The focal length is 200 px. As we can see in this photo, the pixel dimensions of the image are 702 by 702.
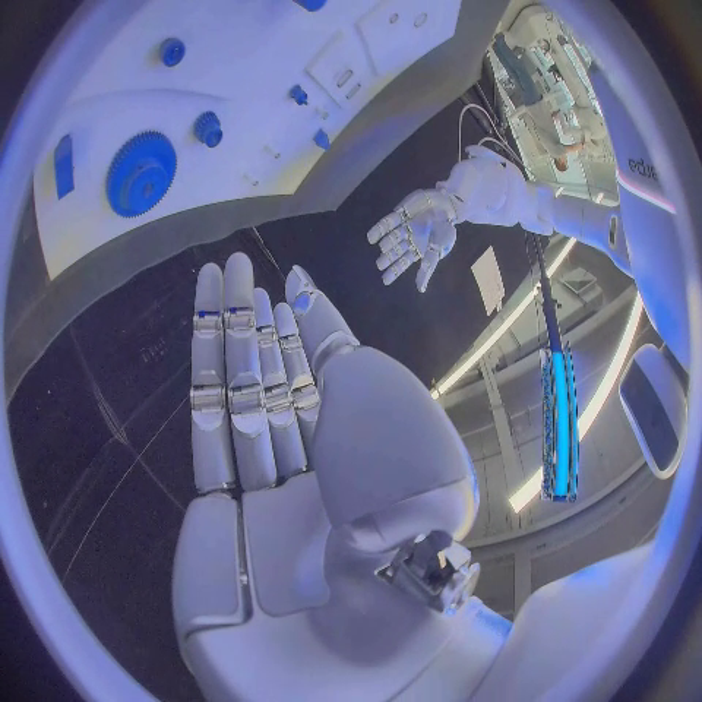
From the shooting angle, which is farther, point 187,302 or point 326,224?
point 326,224

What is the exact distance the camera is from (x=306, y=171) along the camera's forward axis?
318 millimetres

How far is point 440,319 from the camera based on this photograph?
107.6 cm

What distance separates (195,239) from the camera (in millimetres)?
216

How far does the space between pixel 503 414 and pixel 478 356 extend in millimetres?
665

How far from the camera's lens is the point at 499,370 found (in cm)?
268.6

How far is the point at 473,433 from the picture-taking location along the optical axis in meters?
2.530

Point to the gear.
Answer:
[141, 171]

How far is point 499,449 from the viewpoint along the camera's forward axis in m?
2.105

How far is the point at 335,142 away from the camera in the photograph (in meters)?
0.293

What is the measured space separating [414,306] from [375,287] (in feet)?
0.795

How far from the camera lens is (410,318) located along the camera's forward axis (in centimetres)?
105.7

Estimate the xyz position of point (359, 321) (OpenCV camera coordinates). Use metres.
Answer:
(0.073, -0.121, 1.030)

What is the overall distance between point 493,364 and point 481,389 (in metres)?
0.430

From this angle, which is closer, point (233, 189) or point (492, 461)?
point (233, 189)

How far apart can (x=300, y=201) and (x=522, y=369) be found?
11.152 ft

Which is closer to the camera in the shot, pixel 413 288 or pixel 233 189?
pixel 233 189

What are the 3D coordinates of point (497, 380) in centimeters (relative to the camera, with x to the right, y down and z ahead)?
(239.4, 39.1, 254.1)
